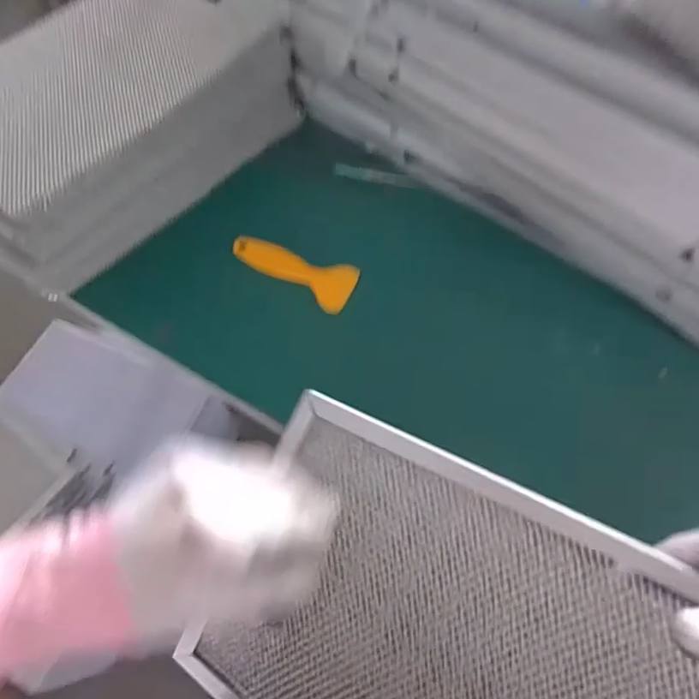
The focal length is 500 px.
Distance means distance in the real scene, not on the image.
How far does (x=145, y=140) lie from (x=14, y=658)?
45.3 centimetres

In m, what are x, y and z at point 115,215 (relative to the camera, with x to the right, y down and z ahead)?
(-0.238, -0.136, 0.504)

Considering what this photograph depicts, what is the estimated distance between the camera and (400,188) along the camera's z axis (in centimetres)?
52.6

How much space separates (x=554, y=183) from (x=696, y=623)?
389 mm

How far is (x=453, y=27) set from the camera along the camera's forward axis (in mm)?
488

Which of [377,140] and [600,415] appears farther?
[377,140]

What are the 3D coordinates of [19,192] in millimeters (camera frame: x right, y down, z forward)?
(-273, -130, 411)

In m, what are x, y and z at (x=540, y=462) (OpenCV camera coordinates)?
(0.179, 0.106, 0.467)

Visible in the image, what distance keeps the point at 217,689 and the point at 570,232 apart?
1.582ft

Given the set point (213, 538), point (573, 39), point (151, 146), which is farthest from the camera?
point (151, 146)

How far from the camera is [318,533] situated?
245mm

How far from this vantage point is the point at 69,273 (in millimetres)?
478

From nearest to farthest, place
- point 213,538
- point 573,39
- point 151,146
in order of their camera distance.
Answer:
point 213,538
point 573,39
point 151,146

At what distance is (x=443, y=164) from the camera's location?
20.36 inches

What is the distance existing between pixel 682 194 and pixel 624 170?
0.053 metres

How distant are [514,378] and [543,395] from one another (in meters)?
0.031

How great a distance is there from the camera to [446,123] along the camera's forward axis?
0.505 meters

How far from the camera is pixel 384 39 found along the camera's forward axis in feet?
1.680

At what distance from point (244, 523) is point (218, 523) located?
0.037 feet

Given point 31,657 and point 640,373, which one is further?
point 640,373

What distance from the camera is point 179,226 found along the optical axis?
51.0 centimetres

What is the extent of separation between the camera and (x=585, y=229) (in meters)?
0.482

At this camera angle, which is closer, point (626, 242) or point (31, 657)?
point (31, 657)
